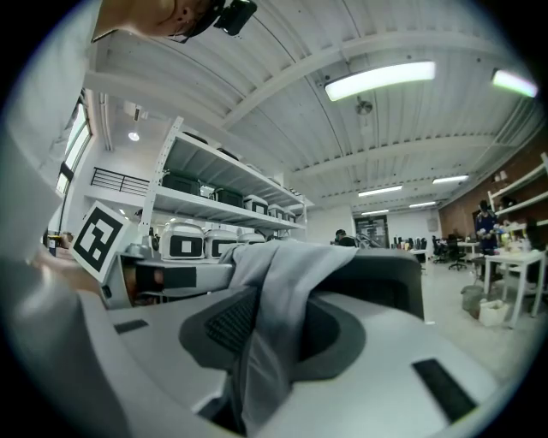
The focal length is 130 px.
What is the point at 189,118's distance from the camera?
1.214 metres

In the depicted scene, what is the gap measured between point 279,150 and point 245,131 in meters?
0.757

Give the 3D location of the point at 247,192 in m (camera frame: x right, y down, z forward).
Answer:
(-0.367, -0.366, 1.712)

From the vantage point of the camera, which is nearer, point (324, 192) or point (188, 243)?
point (188, 243)

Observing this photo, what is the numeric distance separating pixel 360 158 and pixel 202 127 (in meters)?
2.721

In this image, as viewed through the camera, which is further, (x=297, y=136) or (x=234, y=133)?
(x=297, y=136)

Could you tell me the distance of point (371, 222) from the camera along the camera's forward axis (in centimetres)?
437.3

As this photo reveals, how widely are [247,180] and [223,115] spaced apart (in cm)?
114.1

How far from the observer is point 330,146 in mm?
2093

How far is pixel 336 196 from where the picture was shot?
4.098 meters

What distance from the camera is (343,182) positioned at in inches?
130.42

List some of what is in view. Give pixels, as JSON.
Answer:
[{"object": "clothing", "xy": [274, 282]}]

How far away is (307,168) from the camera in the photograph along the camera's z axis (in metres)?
2.786

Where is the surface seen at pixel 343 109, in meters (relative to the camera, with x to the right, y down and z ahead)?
(0.941, -1.503, 1.316)

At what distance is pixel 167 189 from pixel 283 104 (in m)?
1.697

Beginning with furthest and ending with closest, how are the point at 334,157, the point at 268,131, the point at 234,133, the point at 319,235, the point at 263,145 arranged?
the point at 319,235 > the point at 334,157 > the point at 263,145 > the point at 268,131 > the point at 234,133

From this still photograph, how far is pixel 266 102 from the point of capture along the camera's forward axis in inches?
51.88

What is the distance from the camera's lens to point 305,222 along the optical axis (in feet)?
6.758
